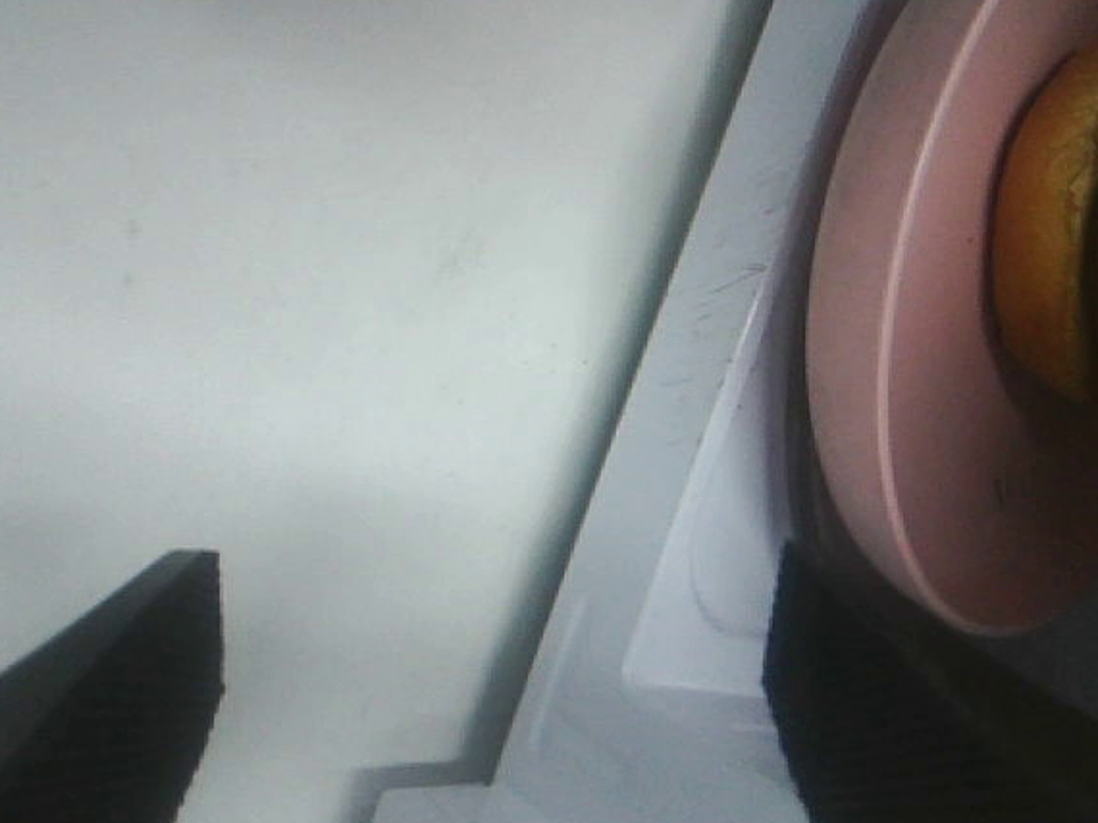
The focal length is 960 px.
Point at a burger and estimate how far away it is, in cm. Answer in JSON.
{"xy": [1064, 214], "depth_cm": 26.0}
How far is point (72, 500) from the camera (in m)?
0.194
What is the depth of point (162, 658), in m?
0.099
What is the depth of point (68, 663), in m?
0.087
